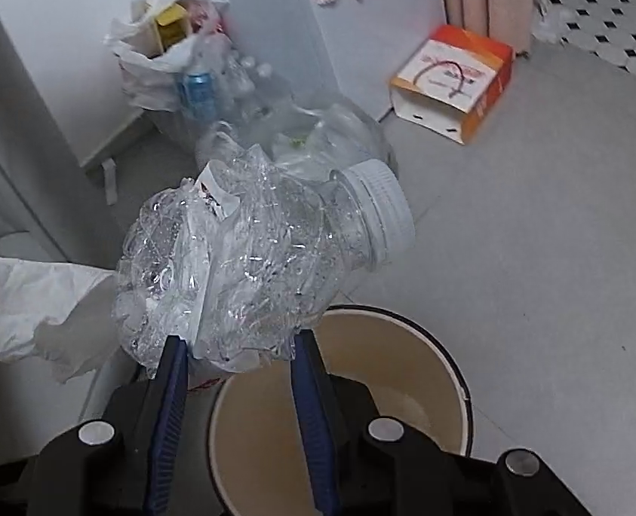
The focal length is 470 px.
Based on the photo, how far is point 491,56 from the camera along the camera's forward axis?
984 millimetres

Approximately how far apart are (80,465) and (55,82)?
122.2 cm

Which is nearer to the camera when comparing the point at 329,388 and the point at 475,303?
the point at 329,388

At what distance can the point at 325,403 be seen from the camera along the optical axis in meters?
0.091

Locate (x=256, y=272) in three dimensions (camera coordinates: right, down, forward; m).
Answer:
(-0.016, 0.004, 0.120)

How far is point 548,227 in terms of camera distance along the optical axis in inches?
34.30

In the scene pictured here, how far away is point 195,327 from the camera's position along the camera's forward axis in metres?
0.117

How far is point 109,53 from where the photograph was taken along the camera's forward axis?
106.1cm

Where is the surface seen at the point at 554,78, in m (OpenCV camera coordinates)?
(0.643, -0.448, 1.045)

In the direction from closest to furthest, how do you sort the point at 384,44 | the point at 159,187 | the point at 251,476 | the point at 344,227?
the point at 344,227
the point at 251,476
the point at 384,44
the point at 159,187

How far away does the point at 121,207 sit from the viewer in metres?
1.184

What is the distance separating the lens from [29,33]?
2.839 feet

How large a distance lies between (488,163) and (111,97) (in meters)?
1.001

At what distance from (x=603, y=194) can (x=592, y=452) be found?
52.6 centimetres

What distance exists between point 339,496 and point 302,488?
1.885 feet

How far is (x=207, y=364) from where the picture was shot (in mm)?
124

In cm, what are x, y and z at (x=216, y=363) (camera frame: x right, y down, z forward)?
(-2.6, 2.8, 11.8)

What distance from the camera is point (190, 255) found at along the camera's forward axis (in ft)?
0.405

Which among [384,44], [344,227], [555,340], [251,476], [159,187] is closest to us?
[344,227]

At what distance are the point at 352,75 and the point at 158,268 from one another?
893 millimetres

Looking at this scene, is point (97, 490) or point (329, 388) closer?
point (97, 490)

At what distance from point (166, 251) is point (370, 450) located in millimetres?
84

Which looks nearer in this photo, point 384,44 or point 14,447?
point 14,447
